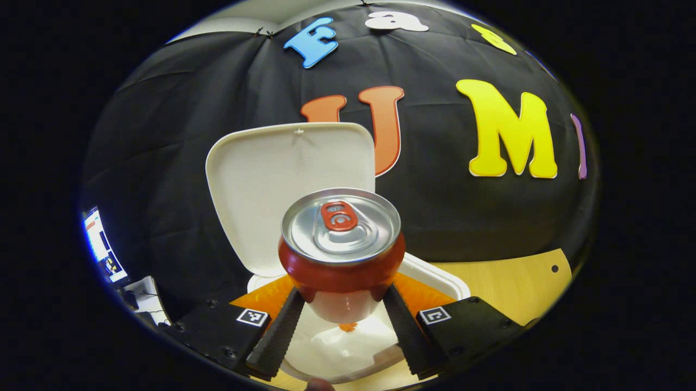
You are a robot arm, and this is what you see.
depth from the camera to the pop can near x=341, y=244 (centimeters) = 7.8
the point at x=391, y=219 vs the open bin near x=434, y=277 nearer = point at x=391, y=219
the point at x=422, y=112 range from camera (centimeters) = 34.4
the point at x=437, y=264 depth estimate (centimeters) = 46.7
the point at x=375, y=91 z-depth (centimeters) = 37.1
